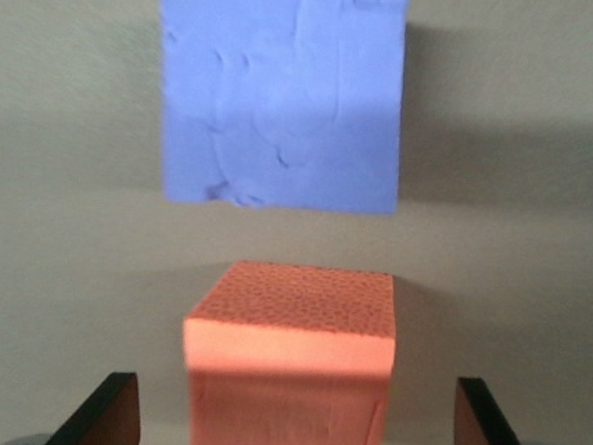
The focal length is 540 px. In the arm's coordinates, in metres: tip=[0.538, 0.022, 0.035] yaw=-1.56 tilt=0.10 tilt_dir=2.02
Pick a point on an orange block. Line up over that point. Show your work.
Orange block: pixel (288, 408)
Going straight down, the gripper lands at: (297, 407)
Offset right in the image ≈ 0.000 m
Offset up in the image ≈ 0.007 m
Image right, in the arm's axes = (cos(yaw), sin(yaw)) = (cos(-1.56), sin(-1.56)) = (0.011, -1.000)
Image up, in the arm's axes = (-sin(yaw), cos(yaw)) = (1.000, 0.011)
Move = offset right * image right + offset up * image up = 0.000 * (0.011, -1.000) + 0.007 * (1.000, 0.011) = (0.007, 0.000) m
Goal = tip + move = (0.538, 0.022) + (0.007, 0.000) = (0.545, 0.022) m
Length of the move = sqrt(0.007^2 + 0.000^2) = 0.007 m
Lined up before moving (within 0.02 m)? 0.007 < 0.02, so yes
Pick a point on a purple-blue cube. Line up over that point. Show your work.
Purple-blue cube: pixel (283, 89)
Going straight down, the gripper lands at: (297, 407)
Offset right in the image ≈ 0.002 m
Offset up in the image ≈ 0.094 m
Image right, in the arm's axes = (cos(yaw), sin(yaw)) = (cos(-1.56), sin(-1.56)) = (0.011, -1.000)
Image up, in the arm's axes = (-sin(yaw), cos(yaw)) = (1.000, 0.011)
Move = offset right * image right + offset up * image up = 0.002 * (0.011, -1.000) + 0.094 * (1.000, 0.011) = (0.094, -0.001) m
Goal = tip + move = (0.538, 0.022) + (0.094, -0.001) = (0.632, 0.021) m
Length of the move = sqrt(0.094^2 + (-0.001)^2) = 0.094 m
Lined up before moving (within 0.02 m)? 0.094 >= 0.02, so no
